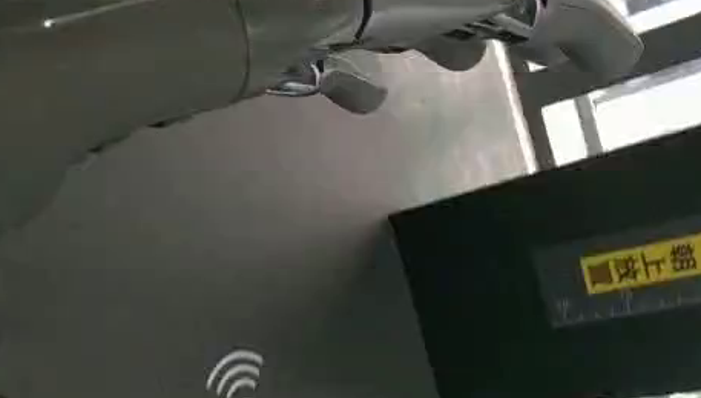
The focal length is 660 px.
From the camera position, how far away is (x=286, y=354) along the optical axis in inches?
13.13

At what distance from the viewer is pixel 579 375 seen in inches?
14.84

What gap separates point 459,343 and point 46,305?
0.26 m

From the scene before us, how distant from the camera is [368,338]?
15.83 inches

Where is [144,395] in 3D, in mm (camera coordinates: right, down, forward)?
(-74, 73, 256)

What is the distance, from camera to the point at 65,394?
23.0cm

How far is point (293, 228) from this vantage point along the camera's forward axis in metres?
0.37

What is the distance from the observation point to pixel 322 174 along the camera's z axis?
1.344ft

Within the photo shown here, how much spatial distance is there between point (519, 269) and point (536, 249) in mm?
17

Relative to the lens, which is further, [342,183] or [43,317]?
[342,183]

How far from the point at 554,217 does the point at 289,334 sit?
0.17 meters

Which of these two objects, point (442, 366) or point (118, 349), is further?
point (442, 366)

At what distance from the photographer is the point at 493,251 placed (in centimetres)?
40.3

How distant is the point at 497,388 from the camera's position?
41.0 cm

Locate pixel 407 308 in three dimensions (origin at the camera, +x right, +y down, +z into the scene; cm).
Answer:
(4.0, 7.4, 44.6)

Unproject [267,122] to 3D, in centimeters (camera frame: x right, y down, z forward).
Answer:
(-4.2, -4.1, 37.1)

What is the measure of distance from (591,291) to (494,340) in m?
0.07

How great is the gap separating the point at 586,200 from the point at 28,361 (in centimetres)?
28.0

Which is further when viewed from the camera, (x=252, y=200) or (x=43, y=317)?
(x=252, y=200)

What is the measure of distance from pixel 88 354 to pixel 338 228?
0.19m

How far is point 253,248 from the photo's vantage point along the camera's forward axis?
1.097 ft
